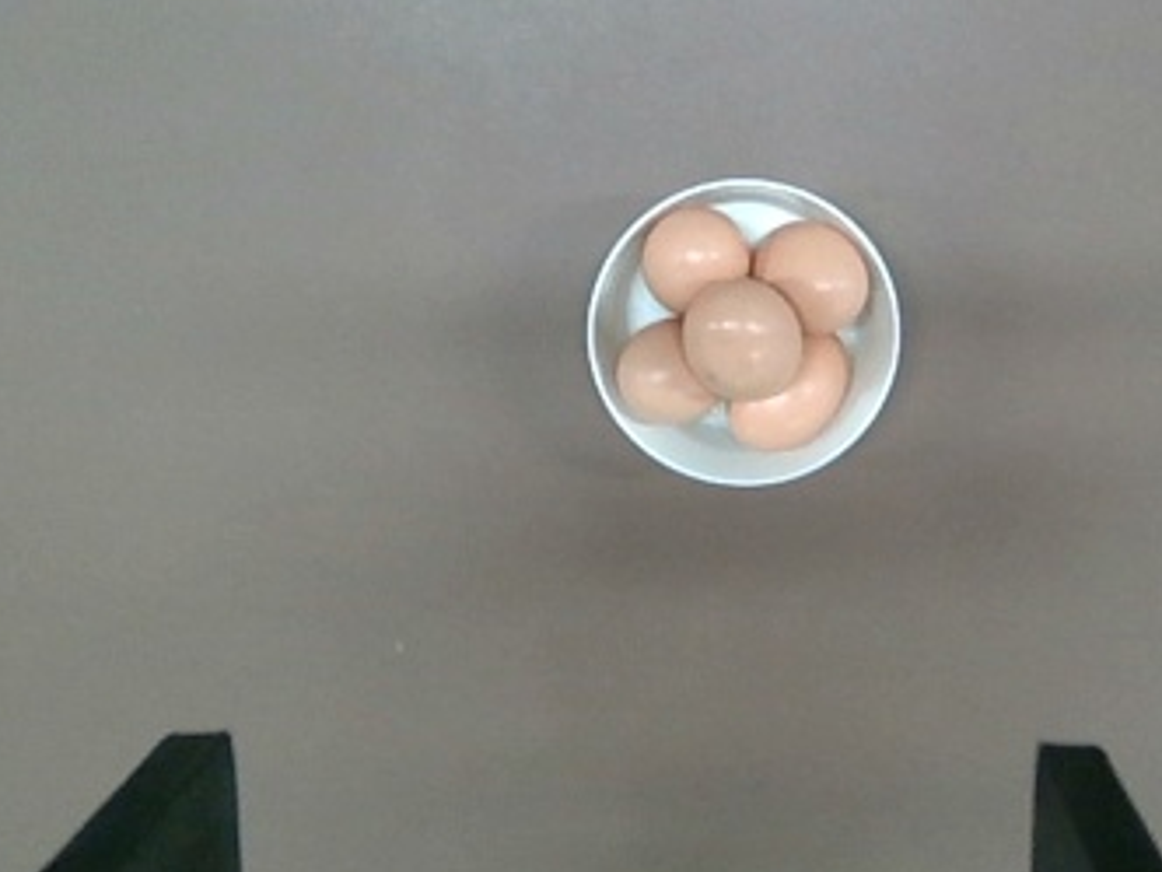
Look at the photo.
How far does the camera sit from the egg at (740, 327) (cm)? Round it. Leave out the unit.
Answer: 50
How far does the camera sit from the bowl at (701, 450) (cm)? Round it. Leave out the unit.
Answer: 53
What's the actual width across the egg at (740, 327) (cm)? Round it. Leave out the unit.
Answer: 4
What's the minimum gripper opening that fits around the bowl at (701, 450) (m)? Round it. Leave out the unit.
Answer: 0.12
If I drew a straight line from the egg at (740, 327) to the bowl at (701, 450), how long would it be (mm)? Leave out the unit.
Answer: 64
